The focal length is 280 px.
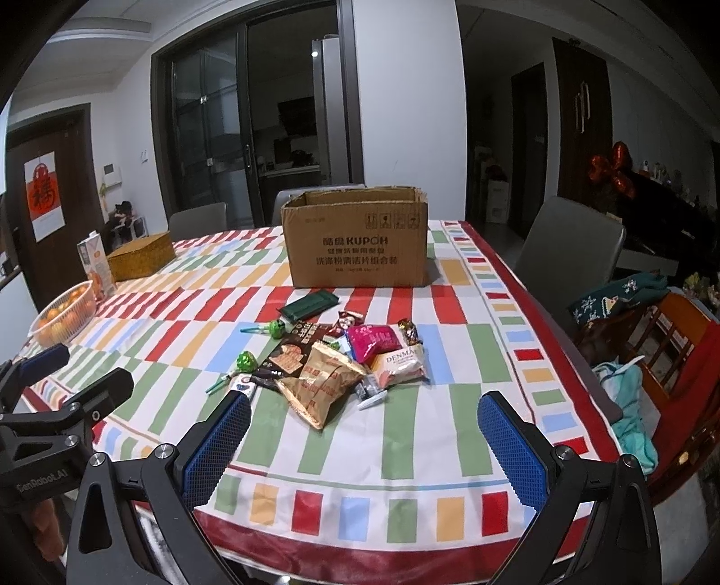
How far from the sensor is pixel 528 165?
2.47m

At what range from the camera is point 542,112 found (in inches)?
71.49

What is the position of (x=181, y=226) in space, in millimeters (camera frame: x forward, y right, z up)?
(963, -784, 360)

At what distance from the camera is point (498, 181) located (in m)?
2.99

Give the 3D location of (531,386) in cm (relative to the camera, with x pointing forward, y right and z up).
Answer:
(26.5, 18.9, -8.7)

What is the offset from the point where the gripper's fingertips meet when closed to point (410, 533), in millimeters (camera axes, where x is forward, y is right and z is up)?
(24, 33, -129)

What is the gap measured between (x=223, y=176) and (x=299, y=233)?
5.554ft

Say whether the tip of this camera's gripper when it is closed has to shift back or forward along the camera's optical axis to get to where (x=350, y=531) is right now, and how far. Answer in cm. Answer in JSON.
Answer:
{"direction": "forward", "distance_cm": 3.0}

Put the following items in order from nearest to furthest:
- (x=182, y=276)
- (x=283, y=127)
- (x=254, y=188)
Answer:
(x=182, y=276), (x=254, y=188), (x=283, y=127)

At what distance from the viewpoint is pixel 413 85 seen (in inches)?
44.03

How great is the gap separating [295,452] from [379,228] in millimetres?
324

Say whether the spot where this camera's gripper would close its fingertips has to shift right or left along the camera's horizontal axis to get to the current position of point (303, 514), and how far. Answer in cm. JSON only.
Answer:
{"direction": "left", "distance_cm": 4.9}

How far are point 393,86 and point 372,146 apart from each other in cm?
38.5

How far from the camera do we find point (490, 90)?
2.47 m

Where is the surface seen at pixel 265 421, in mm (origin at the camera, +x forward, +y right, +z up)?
(253, -100, -113)

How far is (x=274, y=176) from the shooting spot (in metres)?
3.24

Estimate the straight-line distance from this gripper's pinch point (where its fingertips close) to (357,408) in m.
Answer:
0.15

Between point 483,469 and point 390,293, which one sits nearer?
point 483,469

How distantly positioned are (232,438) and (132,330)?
20.53 inches

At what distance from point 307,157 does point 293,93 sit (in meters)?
0.97

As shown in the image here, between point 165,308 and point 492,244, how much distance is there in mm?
2903

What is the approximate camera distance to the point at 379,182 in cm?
146.0

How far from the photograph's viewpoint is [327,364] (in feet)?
0.88

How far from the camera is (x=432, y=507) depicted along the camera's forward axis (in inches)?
6.70

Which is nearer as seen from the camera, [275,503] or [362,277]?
[275,503]

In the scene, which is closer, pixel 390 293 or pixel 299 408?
pixel 299 408

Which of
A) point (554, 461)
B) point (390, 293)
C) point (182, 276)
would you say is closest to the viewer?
point (554, 461)
